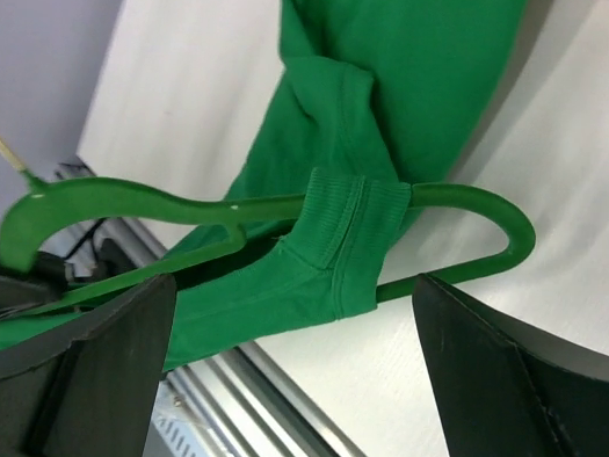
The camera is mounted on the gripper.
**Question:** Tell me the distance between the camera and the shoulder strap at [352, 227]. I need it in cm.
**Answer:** 20.6

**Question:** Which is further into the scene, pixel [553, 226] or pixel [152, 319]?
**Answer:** pixel [553, 226]

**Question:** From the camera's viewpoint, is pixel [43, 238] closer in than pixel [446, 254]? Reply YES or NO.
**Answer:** YES

